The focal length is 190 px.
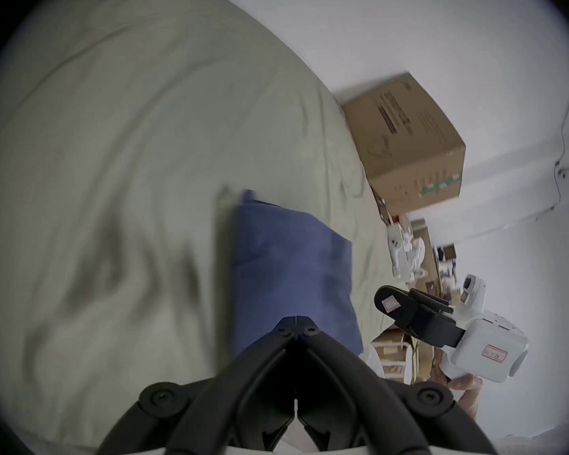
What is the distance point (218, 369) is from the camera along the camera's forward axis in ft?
0.439

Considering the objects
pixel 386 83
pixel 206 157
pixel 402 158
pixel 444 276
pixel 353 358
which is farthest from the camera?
pixel 444 276

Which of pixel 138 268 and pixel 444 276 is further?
pixel 444 276

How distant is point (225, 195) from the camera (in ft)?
0.648

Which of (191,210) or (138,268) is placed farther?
(191,210)

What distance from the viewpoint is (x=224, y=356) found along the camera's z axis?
14.3 centimetres

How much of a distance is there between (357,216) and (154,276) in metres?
0.496

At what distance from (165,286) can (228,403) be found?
0.115 meters

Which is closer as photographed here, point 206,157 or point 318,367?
point 318,367

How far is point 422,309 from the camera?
18.7 cm

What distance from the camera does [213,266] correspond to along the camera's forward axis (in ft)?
0.543

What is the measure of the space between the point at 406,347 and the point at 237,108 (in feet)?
4.538

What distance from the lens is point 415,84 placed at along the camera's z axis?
71.9 cm

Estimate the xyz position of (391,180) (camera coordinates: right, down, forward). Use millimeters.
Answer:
(490, -225, 799)

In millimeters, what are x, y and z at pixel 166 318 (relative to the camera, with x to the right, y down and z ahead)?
(-90, 66, 120)

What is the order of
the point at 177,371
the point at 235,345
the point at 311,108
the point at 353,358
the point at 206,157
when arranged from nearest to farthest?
the point at 353,358 < the point at 177,371 < the point at 235,345 < the point at 206,157 < the point at 311,108

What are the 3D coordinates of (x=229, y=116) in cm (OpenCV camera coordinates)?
(-7.6, -15.3, 23.6)

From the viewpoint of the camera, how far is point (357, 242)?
0.457 m

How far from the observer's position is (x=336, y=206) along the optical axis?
41.5 centimetres

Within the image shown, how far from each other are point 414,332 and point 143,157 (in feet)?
1.127

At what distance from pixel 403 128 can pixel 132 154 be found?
101.0 centimetres

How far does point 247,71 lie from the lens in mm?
308

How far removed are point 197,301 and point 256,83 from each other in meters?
0.388
